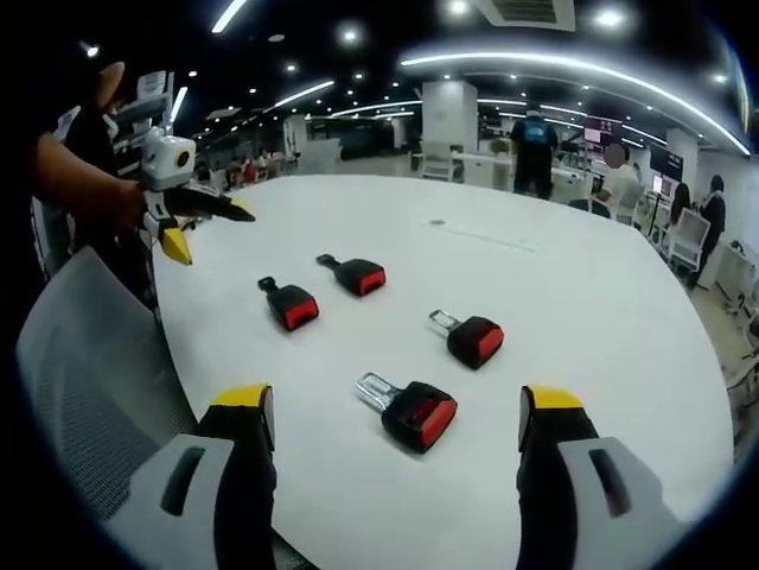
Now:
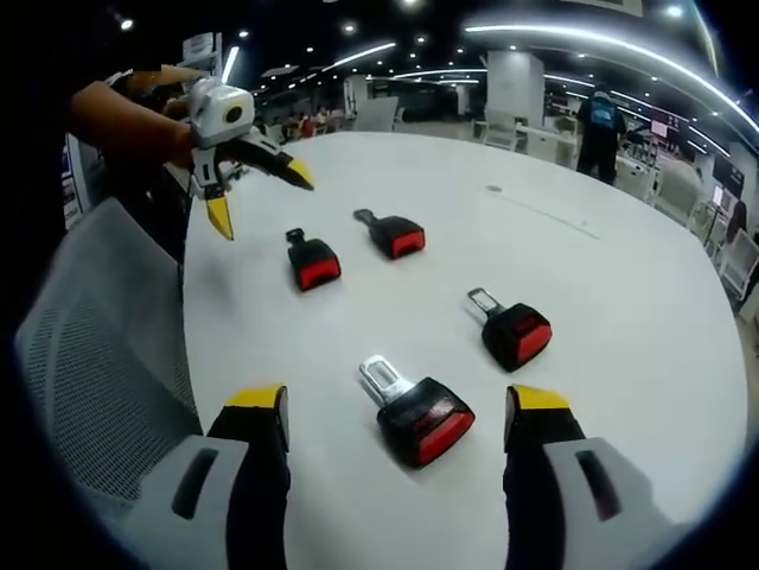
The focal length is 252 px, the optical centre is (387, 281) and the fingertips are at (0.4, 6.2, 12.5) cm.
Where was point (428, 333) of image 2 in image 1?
[403, 350]
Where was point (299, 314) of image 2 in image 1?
[290, 350]
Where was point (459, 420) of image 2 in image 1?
[447, 407]
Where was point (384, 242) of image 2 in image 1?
[351, 283]
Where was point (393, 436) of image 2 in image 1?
[396, 429]
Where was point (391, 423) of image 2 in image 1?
[394, 418]
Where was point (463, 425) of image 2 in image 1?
[450, 410]
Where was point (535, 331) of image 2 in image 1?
[490, 335]
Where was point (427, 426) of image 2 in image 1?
[424, 414]
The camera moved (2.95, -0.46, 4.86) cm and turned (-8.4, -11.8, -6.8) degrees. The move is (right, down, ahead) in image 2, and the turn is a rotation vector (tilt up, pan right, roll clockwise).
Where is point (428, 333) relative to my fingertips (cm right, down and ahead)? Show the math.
In image 1: (403, 350)
Lens distortion: small
Without the rotation = (403, 350) rotated by (8.4, 11.8, 6.8) degrees = (449, 318)
Shift in x = 449 - 428 = 21 px
Pixels from centre = 449 - 387 = 62 px
Depth = (focal length × move right - pixels from centre × move ahead) / shift = (252 × 2.95 - 62 × 4.86) / 21 = (743.4 - 301.32) / 21 = 442.08 / 21 = 21.1 cm
Right of the camera = (x - centre x) × depth / focal length = (428 - 387) × 21.1 / 252 = 3.4 cm
Down from the camera = (y - centre y) × depth / focal length = (333 - 281) × 21.1 / 252 = 4.4 cm
From the fingertips = (right, down, depth) - fingertips = (3.4, 4.4, 21.1) - (0.4, 6.2, 12.5) = (3.0, -1.8, 8.6) cm
Would closing now pinch that exact spot? no
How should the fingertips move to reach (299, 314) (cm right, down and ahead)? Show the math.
In image 1: (290, 350)
Lens distortion: too large to triangulate
Estimated depth ≈ 24.8 cm
Right of the camera ≈ -9.1 cm
Down from the camera ≈ 3.4 cm
From the fingertips = (right, down, depth) - fingertips = (-9.1, 3.4, 24.8) - (0.4, 6.2, 12.5) = (-9.5, -2.8, 12.3) cm
Would closing now pinch that exact spot? no
